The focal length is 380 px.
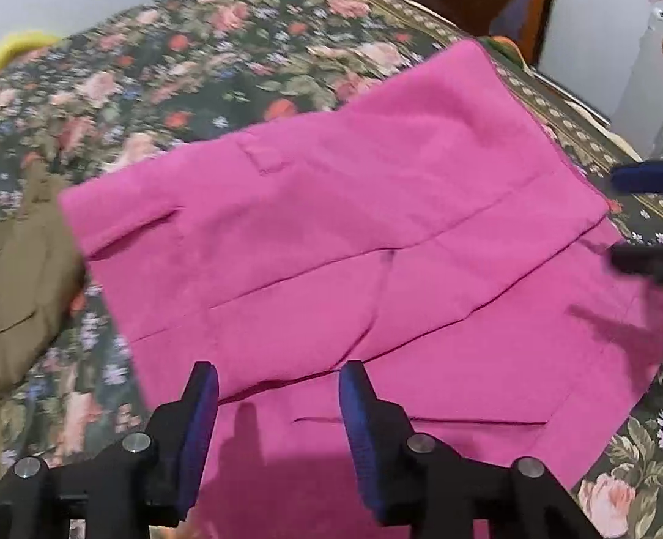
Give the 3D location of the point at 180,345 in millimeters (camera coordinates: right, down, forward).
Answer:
(-67, 34, 156)

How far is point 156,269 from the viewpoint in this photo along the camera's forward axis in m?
0.160

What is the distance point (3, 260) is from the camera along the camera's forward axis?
0.290 metres

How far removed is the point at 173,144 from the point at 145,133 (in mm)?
30

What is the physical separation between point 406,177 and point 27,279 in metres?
0.342

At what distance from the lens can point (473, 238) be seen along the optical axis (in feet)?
0.686

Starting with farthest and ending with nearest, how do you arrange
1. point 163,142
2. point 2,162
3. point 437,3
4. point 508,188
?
point 437,3, point 2,162, point 163,142, point 508,188

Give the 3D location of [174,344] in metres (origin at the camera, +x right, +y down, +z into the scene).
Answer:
(-0.070, 0.034, 0.156)

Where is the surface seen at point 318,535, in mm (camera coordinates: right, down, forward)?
(-1, 99, 115)

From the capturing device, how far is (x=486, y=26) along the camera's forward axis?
5.204ft

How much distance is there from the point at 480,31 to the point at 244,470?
2.084 metres

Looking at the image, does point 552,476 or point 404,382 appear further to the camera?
point 404,382

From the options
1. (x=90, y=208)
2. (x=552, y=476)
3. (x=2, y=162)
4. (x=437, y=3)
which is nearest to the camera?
(x=552, y=476)

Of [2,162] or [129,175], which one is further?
[2,162]

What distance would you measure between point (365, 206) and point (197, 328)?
4.43 inches

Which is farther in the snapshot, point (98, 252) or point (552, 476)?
point (98, 252)

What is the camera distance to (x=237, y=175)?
0.601 ft

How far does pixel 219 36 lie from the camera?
1.343 ft

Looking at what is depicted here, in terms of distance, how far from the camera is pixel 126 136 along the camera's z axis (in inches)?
10.55

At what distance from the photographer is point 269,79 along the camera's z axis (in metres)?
0.301

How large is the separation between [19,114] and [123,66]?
16.6 cm

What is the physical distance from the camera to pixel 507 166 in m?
0.235

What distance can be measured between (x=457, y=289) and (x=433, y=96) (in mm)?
153
